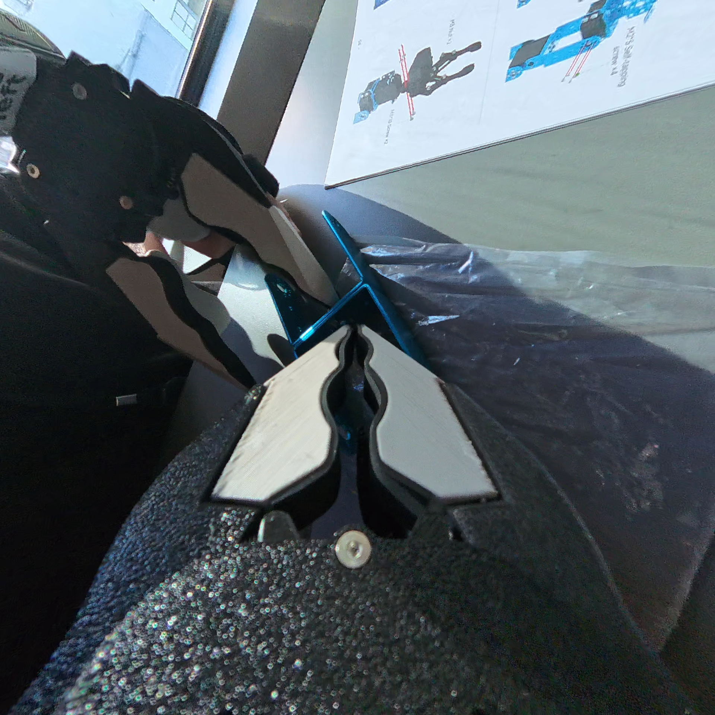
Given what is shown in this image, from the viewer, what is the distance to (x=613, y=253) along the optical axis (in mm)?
115

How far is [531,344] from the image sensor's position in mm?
125

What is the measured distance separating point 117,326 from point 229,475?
254 mm

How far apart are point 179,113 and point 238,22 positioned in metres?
1.84

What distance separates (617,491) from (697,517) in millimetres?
19

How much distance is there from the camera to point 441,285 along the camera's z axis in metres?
0.15

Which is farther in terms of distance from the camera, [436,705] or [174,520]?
[174,520]

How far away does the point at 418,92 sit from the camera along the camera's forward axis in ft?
0.58

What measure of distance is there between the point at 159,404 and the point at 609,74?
0.35 m

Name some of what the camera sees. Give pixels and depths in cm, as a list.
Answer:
- printed sheet [542, 77]: 13.9 cm

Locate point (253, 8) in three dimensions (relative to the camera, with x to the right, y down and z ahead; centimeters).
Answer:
(-43.4, -145.8, 125.5)

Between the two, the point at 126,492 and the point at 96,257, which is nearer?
the point at 96,257

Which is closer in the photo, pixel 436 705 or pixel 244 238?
pixel 436 705

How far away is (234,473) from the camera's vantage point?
6.8 centimetres

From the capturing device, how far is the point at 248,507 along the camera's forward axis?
0.203ft

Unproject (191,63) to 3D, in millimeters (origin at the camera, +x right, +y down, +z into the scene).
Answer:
(-753, -1336, 1365)

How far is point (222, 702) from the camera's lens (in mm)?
37

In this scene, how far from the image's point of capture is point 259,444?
75 mm
